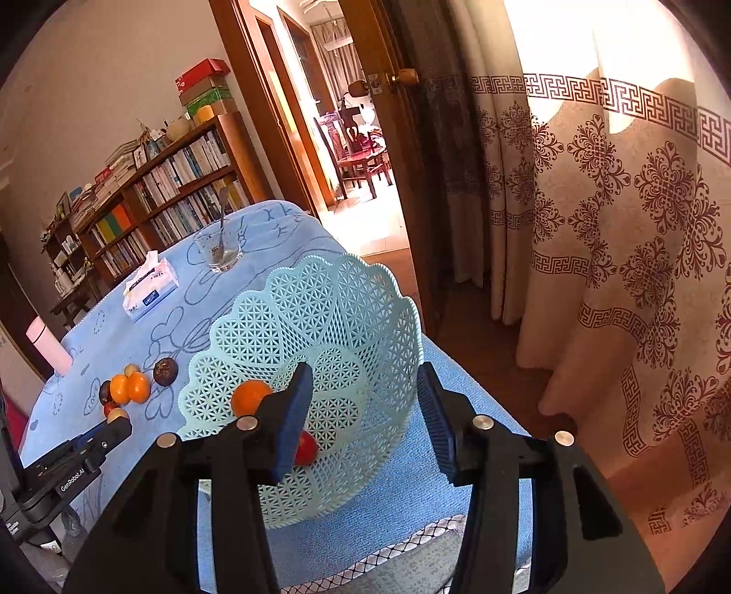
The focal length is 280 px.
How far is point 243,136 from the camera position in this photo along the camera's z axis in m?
1.126

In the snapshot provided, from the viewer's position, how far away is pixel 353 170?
107.98 inches

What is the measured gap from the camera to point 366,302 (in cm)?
21.8

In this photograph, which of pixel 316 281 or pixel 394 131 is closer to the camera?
pixel 316 281

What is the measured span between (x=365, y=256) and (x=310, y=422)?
1665 mm

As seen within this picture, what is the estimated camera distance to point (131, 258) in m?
1.487

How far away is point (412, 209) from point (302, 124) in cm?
197.6

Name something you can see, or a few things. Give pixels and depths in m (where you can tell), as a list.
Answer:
- patterned curtain [616, 228]
- tomato [304, 448]
- basket [365, 292]: 0.216 m

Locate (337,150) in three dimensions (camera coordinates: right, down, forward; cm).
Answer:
(-25.5, -155.4, 264.0)

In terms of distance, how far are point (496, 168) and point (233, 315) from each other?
738 mm

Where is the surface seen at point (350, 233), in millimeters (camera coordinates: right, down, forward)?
(-90, -511, 2133)

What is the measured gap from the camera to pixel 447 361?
20.2 cm

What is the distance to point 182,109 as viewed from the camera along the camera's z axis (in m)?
0.957

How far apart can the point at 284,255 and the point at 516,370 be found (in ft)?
2.743

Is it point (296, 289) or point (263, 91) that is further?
point (263, 91)

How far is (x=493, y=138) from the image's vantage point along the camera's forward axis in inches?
23.48

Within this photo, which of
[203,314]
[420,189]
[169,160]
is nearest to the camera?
[203,314]

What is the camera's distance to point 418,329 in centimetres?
14.9
